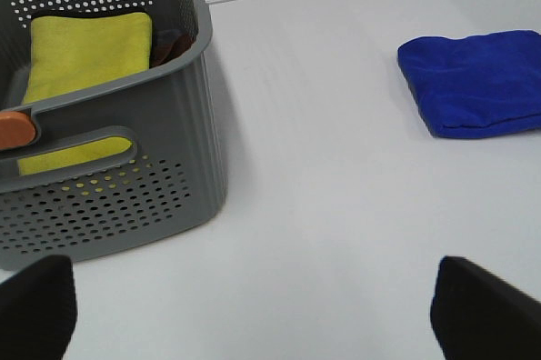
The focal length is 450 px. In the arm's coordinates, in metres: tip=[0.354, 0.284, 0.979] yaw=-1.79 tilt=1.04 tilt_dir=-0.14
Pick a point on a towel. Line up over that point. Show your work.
Towel: at (479, 86)
Spot straight below the gripper: below the image
Gap right in the image ≈ 0.208 m
Gap up in the image ≈ 0.310 m
Image right, in the arm's axes = (cos(yaw), sin(yaw)) = (cos(-1.79), sin(-1.79)) = (-0.217, -0.976)
Image up, in the arm's axes = (-sin(yaw), cos(yaw)) = (0.976, -0.217)
Move = gap right × image right + gap up × image up = 0.208 × (-0.217, -0.976) + 0.310 × (0.976, -0.217) = (0.257, -0.270) m
New position = tip + move = (0.354, 0.284) + (0.257, -0.270) = (0.611, 0.014) m
Length of the move = √(0.257² + (-0.270)²) = 0.373 m
Lined up before moving (within 0.02 m)? 0.373 ≥ 0.02, so no
